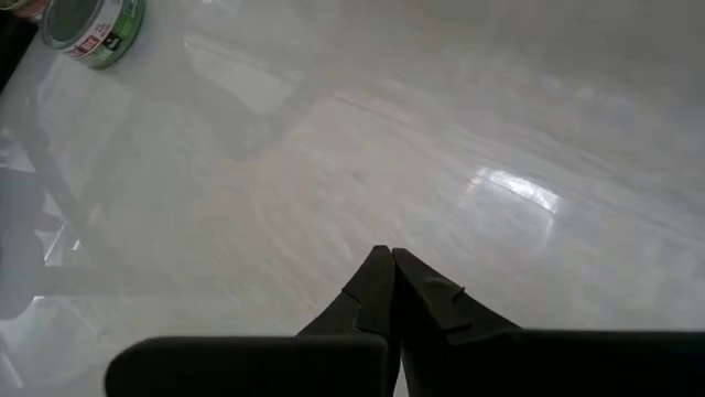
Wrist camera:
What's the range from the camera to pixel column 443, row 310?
66 millimetres

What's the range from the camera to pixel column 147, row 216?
248 millimetres

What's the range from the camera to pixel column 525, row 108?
160 millimetres

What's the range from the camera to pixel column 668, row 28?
144 millimetres

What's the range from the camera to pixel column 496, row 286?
148 millimetres

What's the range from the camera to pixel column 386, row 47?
199 millimetres

